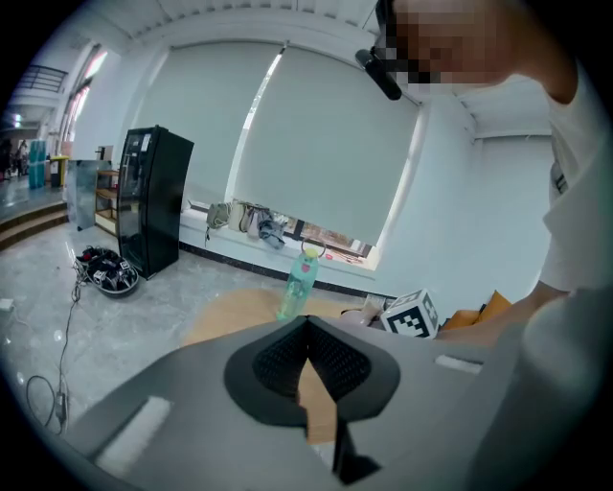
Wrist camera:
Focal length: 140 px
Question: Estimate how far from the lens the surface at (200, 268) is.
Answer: 119 centimetres

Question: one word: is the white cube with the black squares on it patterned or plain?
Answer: Patterned

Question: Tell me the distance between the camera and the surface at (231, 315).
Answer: 40 centimetres

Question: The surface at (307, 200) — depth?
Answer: 145 centimetres

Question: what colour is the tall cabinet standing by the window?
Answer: The tall cabinet is black.

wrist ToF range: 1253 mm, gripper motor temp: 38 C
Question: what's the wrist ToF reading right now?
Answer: The wrist ToF is reading 1253 mm.

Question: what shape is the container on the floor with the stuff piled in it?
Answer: It's round.

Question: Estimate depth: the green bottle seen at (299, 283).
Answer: 39 centimetres

